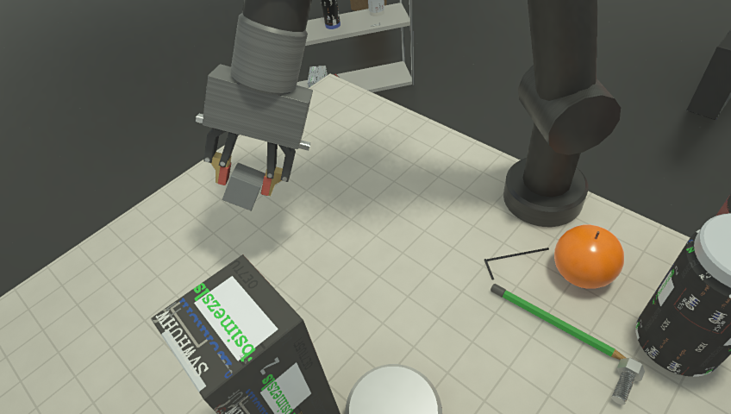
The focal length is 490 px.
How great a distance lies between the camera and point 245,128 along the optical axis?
1.482 ft

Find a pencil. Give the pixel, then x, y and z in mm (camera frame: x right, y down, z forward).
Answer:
(557,322), at (192, 115, 489)

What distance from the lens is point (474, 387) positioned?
464 millimetres

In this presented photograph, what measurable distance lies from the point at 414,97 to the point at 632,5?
1257 millimetres

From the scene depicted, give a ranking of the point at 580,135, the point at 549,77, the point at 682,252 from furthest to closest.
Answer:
1. the point at 580,135
2. the point at 549,77
3. the point at 682,252

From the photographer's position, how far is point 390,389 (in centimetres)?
43.5

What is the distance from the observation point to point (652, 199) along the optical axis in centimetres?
158.5

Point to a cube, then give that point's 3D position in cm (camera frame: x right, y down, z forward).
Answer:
(244,186), at (-12.1, -2.0, 48.8)

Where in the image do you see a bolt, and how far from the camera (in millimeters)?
(627, 379), 441 millimeters

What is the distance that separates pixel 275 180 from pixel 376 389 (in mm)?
222

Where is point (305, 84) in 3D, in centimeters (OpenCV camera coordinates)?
(-26.8, -54.6, 218.6)

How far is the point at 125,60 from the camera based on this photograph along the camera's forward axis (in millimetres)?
2522

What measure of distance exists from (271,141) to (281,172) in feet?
0.147

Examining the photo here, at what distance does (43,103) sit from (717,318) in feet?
8.945

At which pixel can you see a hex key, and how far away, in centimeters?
(510,255), 55.5 centimeters

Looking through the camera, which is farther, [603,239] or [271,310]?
[603,239]

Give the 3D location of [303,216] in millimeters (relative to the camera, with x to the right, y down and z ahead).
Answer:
(-80, 13, 629)

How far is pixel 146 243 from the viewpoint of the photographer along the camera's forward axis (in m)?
0.625

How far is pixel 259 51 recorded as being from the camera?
16.07 inches

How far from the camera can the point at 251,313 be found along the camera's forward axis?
296 millimetres
